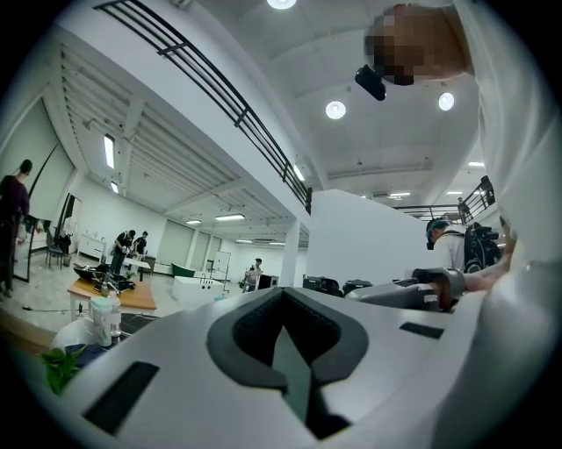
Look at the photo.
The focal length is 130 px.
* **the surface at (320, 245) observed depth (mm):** 3722
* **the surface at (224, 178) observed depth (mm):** 2408
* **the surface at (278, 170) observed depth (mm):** 2955
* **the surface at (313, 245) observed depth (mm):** 3819
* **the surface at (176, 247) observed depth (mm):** 5077
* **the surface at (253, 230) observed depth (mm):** 5718
